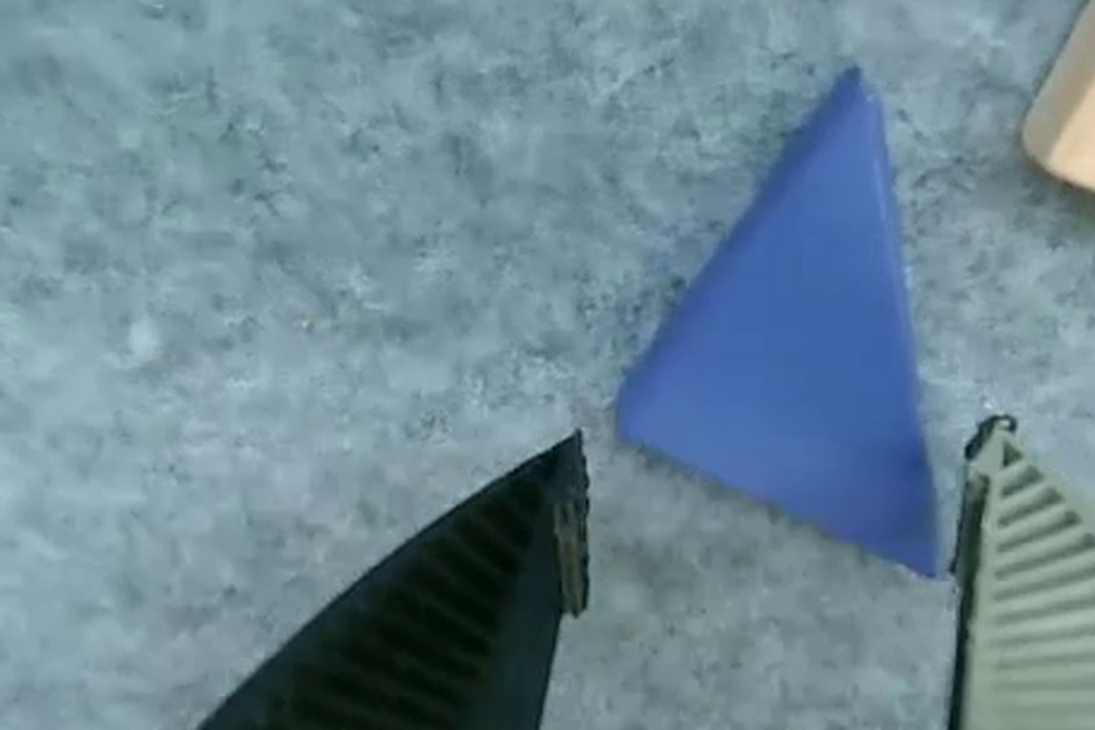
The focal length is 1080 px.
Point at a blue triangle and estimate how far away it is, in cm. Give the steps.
Location: (805, 339)
Edges: (642, 354), (909, 320)
Apparent size = sqrt((909 - 642)^2 + (354 - 320)^2) = 269 px
True size ≈ 3.0 cm
Depth = focal length * true size / apparent size = 1080 * 3.0 / 269 = 12.0 cm
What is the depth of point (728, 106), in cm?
11.1
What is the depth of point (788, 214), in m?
0.111
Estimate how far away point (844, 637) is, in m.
0.152
